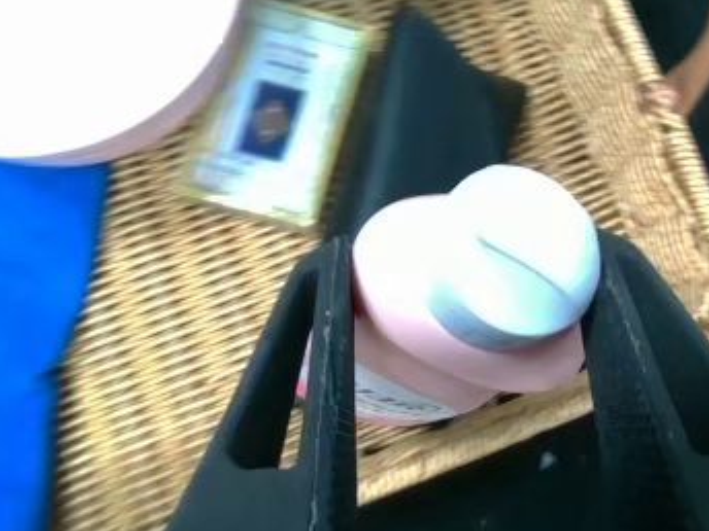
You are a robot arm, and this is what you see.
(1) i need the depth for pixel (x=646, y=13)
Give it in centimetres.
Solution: approximately 33.0 centimetres
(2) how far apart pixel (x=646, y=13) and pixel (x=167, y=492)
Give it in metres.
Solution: approximately 0.323 metres
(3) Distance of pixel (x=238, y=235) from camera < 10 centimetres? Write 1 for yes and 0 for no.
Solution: 0
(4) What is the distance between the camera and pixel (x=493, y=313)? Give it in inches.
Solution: approximately 4.2 inches
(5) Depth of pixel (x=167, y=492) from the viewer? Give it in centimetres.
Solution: approximately 28.5 centimetres
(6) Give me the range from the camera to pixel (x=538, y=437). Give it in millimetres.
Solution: approximately 292 millimetres
